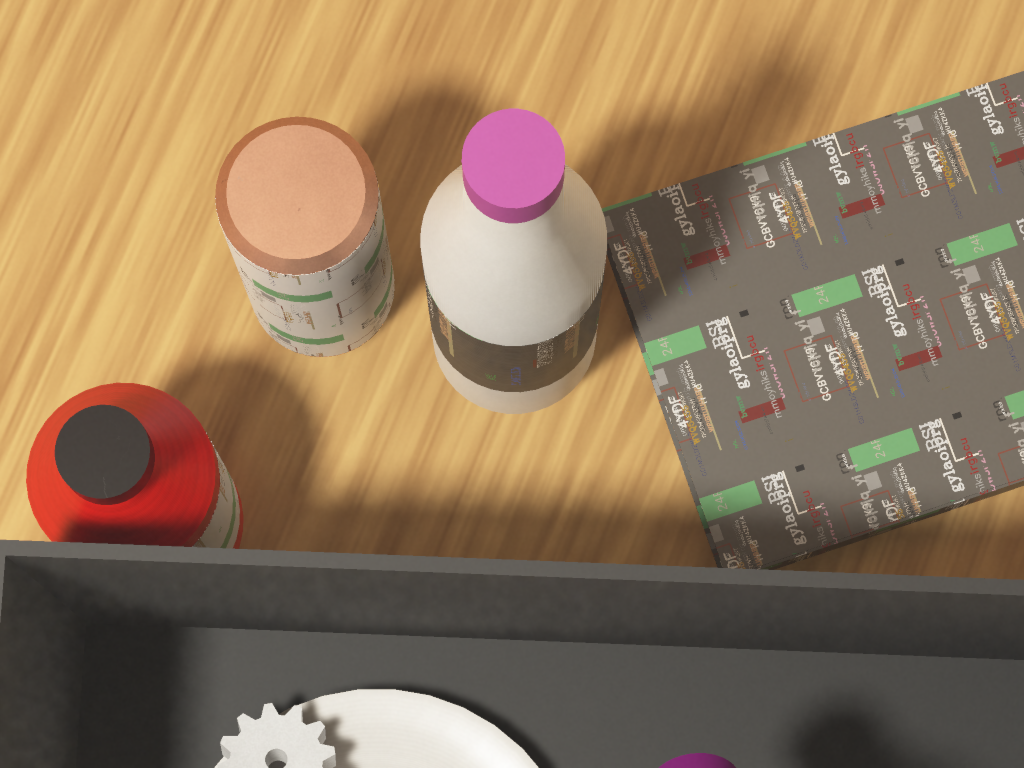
Prompt: The spot at (557,632) and the can at (307,234): distance in m? A rough figure will do. Leave out the unit.
Response: 0.18

Prompt: The spot at (862,222) and the bottle at (131,473): distance in m? A rough figure will do. Leave out the unit.
Response: 0.30

Prompt: The spot at (329,615) and the spot at (222,144): distance in m? A rough figure will do. Leave out the unit.
Response: 0.20

Prompt: The spot at (332,698) and the spot at (324,418): distance in m? A rough figure will do. Leave out the unit.
Response: 0.11

Prompt: how about the spot at (329,615), is it farther than 0.65 m from the camera
(Y/N)
Response: Y.

